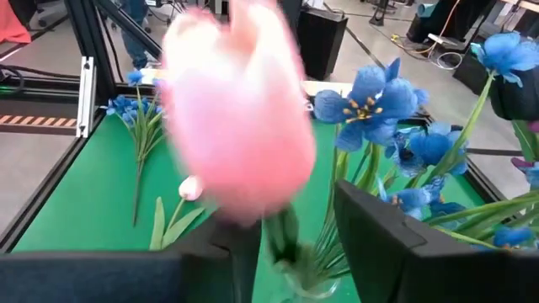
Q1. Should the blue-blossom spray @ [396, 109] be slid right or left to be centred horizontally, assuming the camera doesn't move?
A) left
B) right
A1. A) left

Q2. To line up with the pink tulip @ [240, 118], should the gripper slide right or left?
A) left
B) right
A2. A) left

